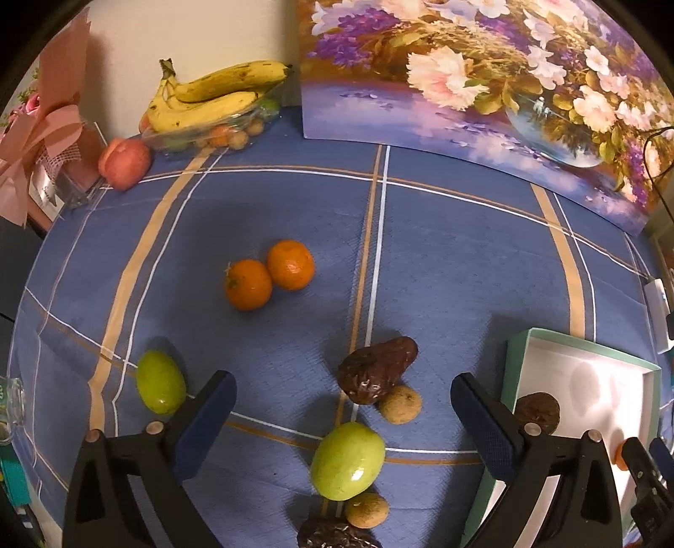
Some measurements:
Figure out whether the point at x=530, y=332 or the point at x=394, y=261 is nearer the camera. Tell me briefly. Pretty sure it's the point at x=530, y=332.
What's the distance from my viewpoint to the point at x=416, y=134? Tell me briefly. The depth is 238 mm.
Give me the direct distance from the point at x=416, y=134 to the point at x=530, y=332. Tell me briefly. My estimate is 231 mm.
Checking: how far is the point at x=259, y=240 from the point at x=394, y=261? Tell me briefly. My estimate is 111 mm.
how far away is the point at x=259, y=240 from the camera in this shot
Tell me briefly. Its depth is about 204 mm.
